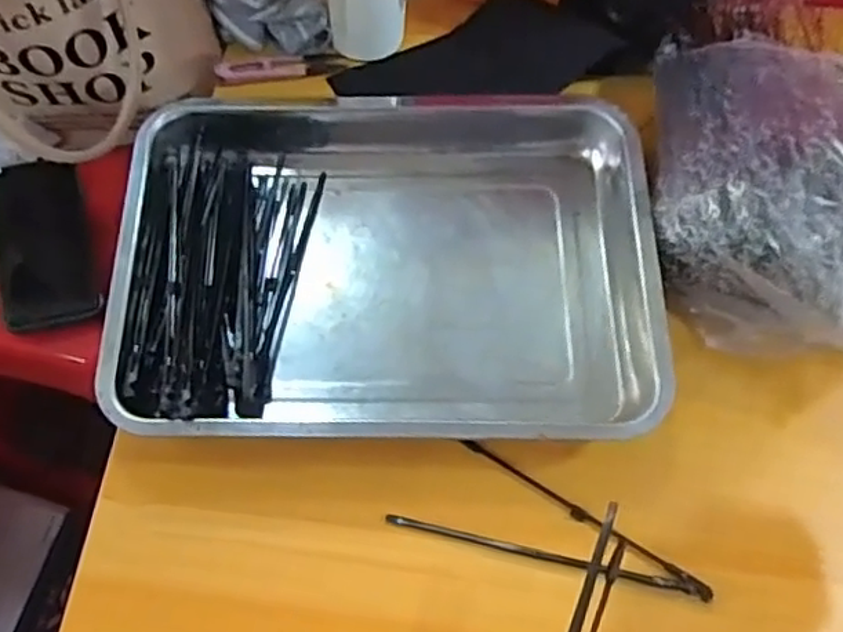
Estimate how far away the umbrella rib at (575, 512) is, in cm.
46.9
